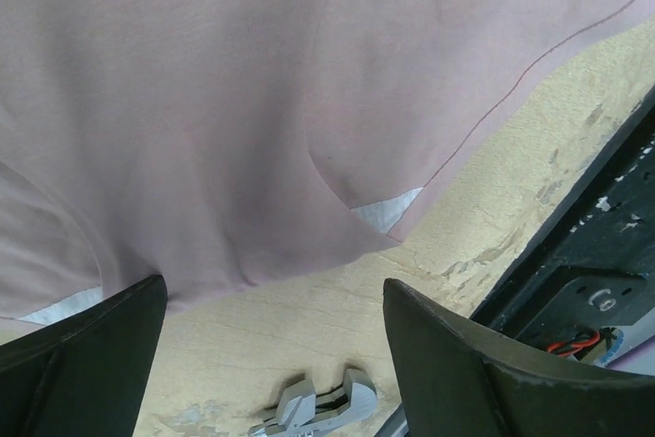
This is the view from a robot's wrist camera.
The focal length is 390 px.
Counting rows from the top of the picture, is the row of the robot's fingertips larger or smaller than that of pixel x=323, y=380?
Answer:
Smaller.
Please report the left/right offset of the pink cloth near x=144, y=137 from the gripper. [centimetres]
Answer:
Left 4 centimeters.
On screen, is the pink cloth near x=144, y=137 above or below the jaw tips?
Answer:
Above.
